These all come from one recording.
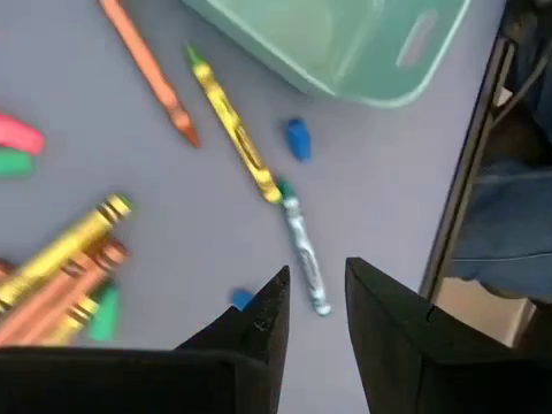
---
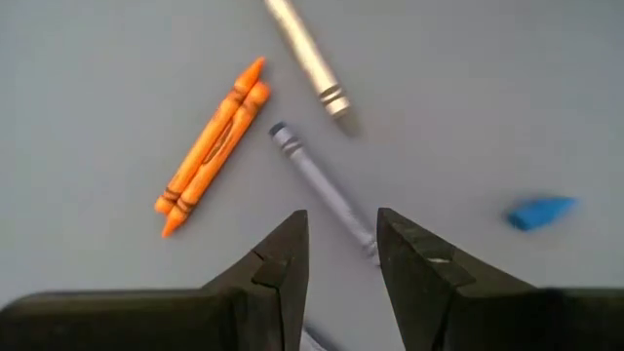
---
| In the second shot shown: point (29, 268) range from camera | 182 mm |
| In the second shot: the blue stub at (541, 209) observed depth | 136 mm |
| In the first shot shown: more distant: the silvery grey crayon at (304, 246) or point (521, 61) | Point (521, 61) |
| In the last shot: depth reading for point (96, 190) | 175 mm |
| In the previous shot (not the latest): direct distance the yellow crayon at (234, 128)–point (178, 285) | 88 mm |
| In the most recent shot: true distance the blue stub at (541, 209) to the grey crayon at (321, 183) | 97 mm |
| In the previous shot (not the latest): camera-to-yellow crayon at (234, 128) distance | 190 mm |
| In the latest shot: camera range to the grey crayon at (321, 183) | 156 mm |
